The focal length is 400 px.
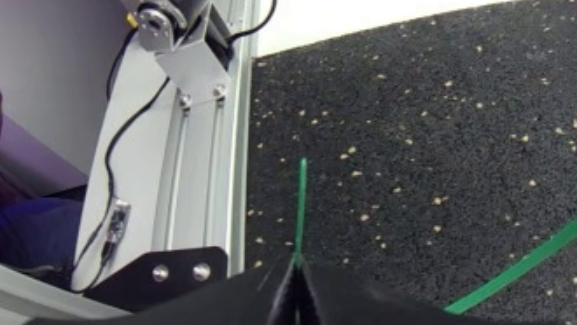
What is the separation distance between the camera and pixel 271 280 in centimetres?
8.2

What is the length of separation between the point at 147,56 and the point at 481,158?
458 mm

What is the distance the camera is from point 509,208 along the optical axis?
0.26 meters

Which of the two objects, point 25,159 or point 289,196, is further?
point 25,159

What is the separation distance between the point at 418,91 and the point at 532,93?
0.341ft

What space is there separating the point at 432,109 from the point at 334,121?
0.288 feet

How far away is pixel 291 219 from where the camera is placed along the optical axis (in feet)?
1.05

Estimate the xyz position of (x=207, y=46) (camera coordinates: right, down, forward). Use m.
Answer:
(-0.077, -0.109, 0.359)

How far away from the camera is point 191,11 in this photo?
12.85 inches

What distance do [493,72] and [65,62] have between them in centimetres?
159.5

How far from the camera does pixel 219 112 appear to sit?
382 mm

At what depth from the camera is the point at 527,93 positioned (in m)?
0.29

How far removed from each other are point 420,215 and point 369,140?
81 millimetres

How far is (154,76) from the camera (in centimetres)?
50.2

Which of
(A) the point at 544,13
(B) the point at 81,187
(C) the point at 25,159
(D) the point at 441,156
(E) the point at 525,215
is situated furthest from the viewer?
(B) the point at 81,187

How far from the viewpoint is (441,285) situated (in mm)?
252

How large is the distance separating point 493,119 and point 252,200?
217mm

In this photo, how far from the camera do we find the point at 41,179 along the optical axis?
1426 mm

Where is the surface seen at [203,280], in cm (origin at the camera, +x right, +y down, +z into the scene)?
(-6.3, 8.8, 28.3)

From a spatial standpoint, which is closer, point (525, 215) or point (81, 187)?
point (525, 215)

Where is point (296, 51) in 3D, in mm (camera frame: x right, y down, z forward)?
(8, -120, 417)

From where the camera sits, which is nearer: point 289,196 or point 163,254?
point 163,254

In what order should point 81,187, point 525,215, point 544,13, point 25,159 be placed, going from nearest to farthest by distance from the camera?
point 525,215, point 544,13, point 25,159, point 81,187
